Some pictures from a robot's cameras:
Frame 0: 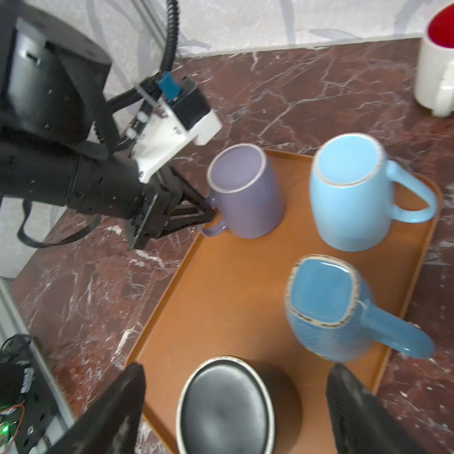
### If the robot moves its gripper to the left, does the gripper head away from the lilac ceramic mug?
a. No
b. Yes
b. Yes

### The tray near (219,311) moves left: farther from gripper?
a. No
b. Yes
b. Yes

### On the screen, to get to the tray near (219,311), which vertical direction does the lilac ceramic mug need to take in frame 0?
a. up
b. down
b. down

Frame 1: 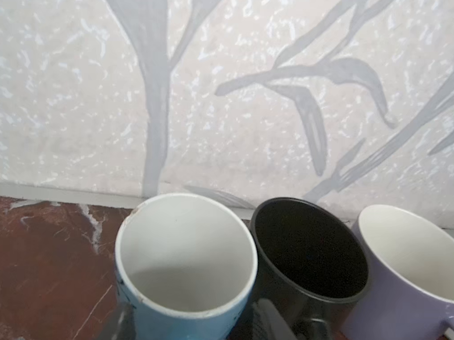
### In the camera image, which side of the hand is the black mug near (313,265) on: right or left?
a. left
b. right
b. right

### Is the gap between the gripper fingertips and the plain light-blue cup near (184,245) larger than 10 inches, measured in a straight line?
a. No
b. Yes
a. No

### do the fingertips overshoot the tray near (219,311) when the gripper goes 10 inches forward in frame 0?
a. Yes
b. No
a. Yes

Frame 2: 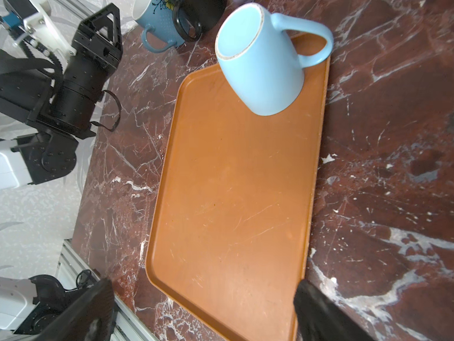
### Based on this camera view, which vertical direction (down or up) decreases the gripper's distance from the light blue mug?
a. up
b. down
a. up

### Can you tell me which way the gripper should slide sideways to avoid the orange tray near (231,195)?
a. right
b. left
b. left

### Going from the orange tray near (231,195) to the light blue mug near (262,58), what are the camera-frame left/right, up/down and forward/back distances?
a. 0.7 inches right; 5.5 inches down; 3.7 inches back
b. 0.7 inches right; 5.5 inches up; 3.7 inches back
b. 0.7 inches right; 5.5 inches up; 3.7 inches back

